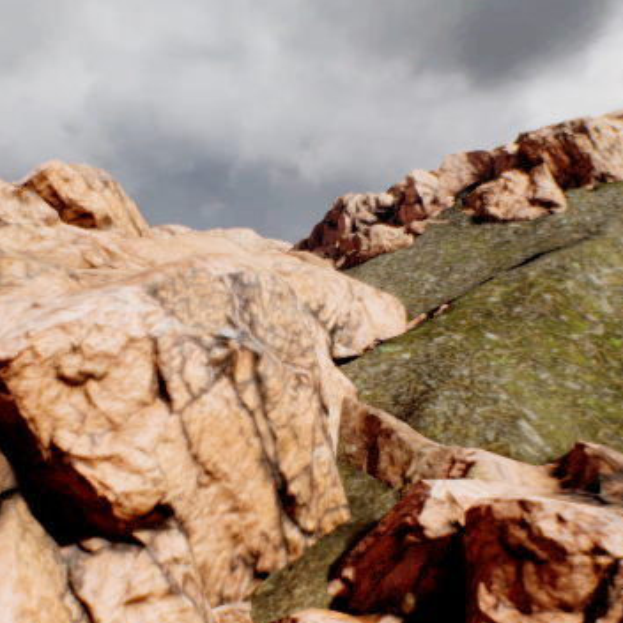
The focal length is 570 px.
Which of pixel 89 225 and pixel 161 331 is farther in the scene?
pixel 89 225

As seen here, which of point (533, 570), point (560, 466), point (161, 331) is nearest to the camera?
point (533, 570)

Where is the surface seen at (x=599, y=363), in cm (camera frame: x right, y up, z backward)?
(2171, -419, -4669)

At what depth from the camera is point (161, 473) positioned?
21.7 metres

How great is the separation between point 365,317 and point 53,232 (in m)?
28.3

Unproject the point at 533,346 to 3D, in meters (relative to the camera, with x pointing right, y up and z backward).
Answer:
(17.36, -2.93, -47.88)

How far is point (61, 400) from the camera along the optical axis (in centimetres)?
2062

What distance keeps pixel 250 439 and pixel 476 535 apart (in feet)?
33.1

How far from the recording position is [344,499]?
31.0 meters

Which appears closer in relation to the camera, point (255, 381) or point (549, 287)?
point (255, 381)

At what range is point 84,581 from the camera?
20276mm

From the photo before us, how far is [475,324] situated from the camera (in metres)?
50.9

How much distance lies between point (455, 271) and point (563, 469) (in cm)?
4736

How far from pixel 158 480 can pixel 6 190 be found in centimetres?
3104

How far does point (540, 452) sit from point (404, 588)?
15.9 metres

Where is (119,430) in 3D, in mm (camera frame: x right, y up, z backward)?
(-7691, -4789, -21543)

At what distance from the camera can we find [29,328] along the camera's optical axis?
20488 mm

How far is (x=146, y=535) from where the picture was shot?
21.6 meters

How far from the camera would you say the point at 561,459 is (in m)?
33.1

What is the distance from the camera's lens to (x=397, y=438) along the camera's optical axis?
35.0m

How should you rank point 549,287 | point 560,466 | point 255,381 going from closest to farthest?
point 255,381 → point 560,466 → point 549,287

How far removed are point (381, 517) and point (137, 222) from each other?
36296 mm

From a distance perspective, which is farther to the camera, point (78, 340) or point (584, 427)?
point (584, 427)
